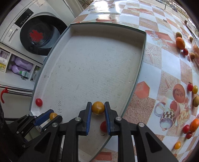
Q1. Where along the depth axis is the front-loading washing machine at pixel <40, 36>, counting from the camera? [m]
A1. 0.374 m

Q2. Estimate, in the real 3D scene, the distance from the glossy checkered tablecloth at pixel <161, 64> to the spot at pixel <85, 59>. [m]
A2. 0.170 m

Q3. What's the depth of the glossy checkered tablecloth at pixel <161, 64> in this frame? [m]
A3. 0.117 m

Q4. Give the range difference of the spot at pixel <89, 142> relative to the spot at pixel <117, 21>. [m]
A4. -0.043 m

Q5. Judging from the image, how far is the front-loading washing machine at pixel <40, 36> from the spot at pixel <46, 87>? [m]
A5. 0.517 m

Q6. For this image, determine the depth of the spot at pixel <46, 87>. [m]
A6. 0.181 m

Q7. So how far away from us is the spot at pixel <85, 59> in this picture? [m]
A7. 0.160 m

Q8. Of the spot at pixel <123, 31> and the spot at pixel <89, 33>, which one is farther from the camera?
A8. the spot at pixel <89, 33>

